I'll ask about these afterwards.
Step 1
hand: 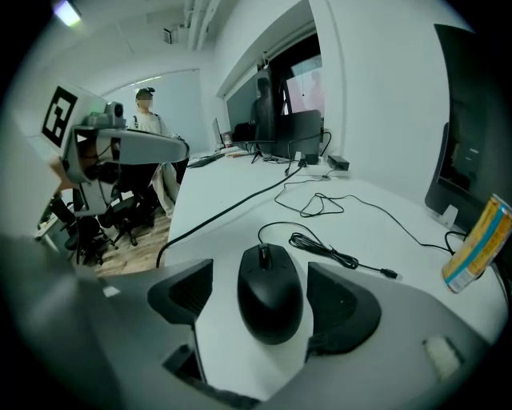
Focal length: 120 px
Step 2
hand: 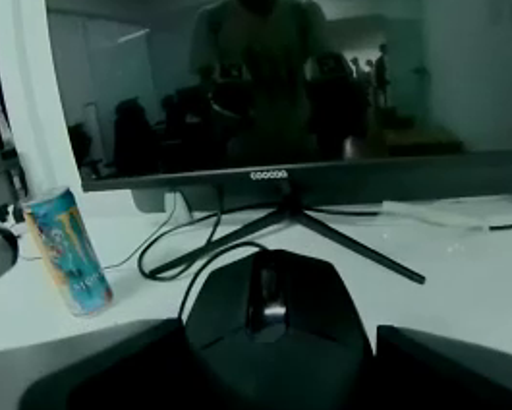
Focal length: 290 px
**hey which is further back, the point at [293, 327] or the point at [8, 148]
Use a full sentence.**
When the point at [293, 327] and the point at [8, 148] are compared by camera distance, the farther is the point at [8, 148].

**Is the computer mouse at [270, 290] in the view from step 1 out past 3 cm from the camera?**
Yes

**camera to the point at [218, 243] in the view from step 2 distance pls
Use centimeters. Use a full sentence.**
The range from the camera to the point at [218, 243] in the view from step 2 is 39.8 cm.

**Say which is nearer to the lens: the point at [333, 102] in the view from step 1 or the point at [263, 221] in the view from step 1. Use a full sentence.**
Of the point at [333, 102] in the view from step 1 and the point at [263, 221] in the view from step 1, the one in front from the camera's view is the point at [263, 221] in the view from step 1.

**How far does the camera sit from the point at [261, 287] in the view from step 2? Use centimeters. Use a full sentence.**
The image puts the point at [261, 287] in the view from step 2 at a depth of 11.5 cm.

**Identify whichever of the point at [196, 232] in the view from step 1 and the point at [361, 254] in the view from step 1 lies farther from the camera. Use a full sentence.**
Ranking the point at [196, 232] in the view from step 1 and the point at [361, 254] in the view from step 1 by depth, the farther comes out as the point at [196, 232] in the view from step 1.

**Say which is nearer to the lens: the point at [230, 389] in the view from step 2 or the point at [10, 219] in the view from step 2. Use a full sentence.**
Of the point at [230, 389] in the view from step 2 and the point at [10, 219] in the view from step 2, the lower depth value goes to the point at [230, 389] in the view from step 2.

